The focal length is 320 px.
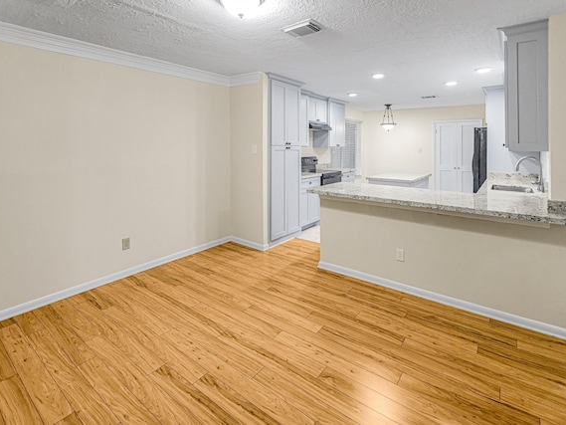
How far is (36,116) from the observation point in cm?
272

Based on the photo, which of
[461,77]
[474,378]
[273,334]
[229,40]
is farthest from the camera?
[461,77]

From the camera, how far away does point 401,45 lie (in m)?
3.08

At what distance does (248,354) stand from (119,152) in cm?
246

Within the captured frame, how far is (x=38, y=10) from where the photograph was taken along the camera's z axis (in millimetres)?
2236

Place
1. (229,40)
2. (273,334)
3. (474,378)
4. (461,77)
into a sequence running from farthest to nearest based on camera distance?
1. (461,77)
2. (229,40)
3. (273,334)
4. (474,378)

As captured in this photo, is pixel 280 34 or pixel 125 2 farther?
pixel 280 34

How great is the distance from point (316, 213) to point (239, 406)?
429 centimetres

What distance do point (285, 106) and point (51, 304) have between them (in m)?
3.59

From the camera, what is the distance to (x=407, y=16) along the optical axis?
2433 mm

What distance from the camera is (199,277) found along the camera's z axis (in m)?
3.50

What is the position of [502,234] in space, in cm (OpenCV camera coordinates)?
(172, 17, 260)

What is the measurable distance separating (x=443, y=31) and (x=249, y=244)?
3.23m

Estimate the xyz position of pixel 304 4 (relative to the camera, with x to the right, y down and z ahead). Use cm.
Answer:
(15, -141, 220)

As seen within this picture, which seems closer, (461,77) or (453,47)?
(453,47)

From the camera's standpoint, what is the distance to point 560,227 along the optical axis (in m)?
2.38

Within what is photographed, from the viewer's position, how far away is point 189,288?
10.6ft

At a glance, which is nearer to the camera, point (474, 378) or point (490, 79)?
point (474, 378)

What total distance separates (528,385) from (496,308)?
83 cm

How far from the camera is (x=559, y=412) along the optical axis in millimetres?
1739

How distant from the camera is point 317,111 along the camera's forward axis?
583 cm

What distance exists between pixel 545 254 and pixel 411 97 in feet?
14.7

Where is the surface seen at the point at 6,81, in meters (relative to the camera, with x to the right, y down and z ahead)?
(-2.23, -1.06, 2.54)
